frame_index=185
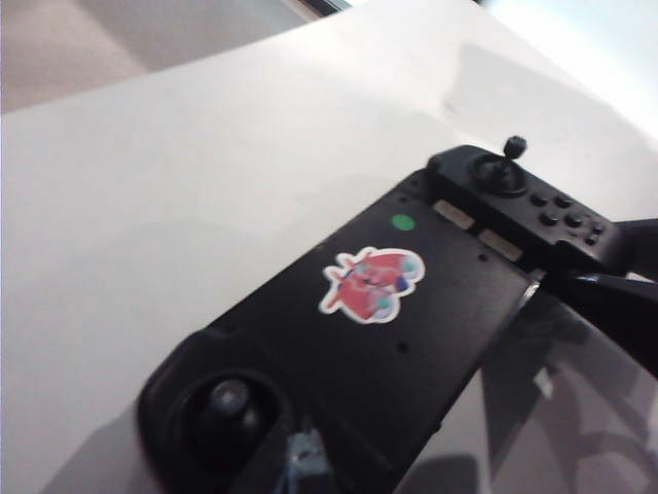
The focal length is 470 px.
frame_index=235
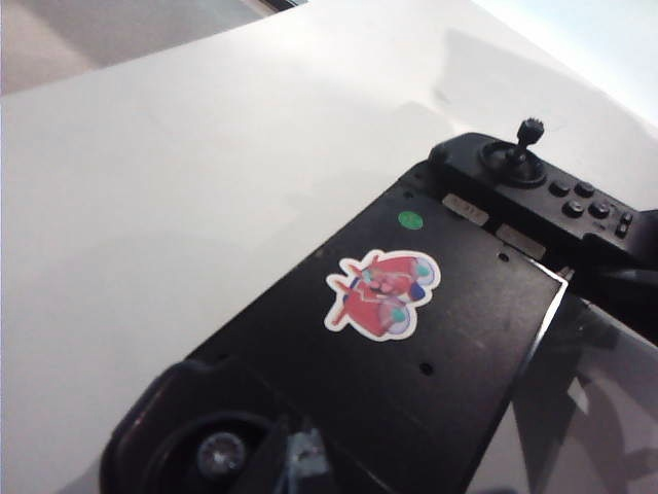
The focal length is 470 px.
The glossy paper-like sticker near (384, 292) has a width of 0.034 m.
